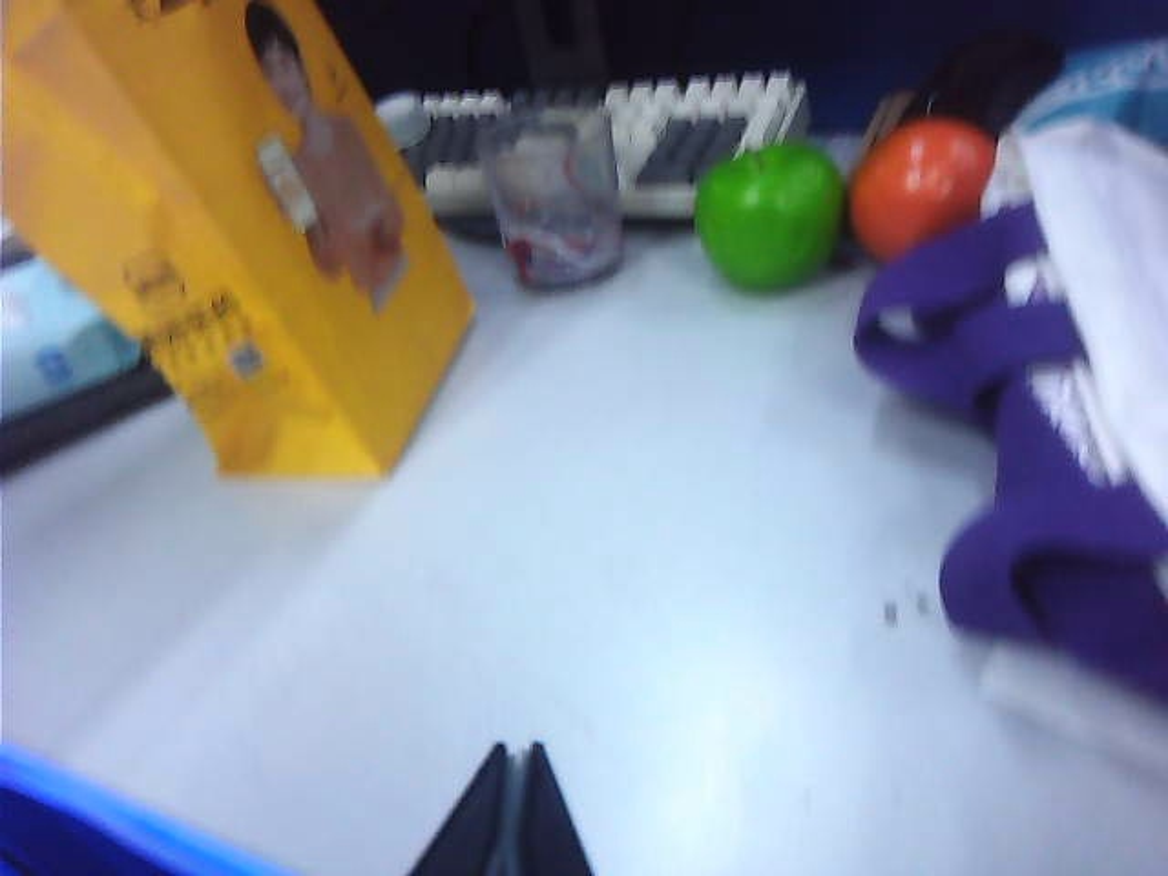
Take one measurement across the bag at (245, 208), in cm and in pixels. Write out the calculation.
Actual size ≈ 14.5 cm
Edge pixels: (92, 296), (382, 131)
Size in pixels = √((382 − 92)² + (296 − 131)²) = 334 px
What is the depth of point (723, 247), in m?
0.443
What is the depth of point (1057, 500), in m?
0.246
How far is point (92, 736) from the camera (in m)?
0.299
